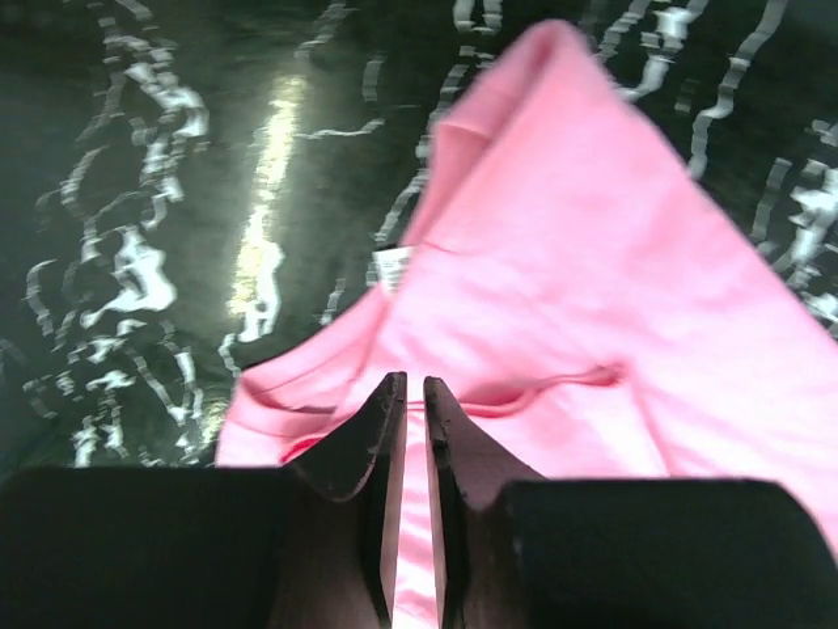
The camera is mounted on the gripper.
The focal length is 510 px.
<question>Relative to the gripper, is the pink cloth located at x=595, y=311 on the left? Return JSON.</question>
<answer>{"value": false}</answer>
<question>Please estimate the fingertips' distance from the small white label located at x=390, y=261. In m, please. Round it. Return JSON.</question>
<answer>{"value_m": 0.08}</answer>
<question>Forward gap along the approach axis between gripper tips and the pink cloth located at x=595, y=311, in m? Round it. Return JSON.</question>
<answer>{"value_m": 0.07}</answer>
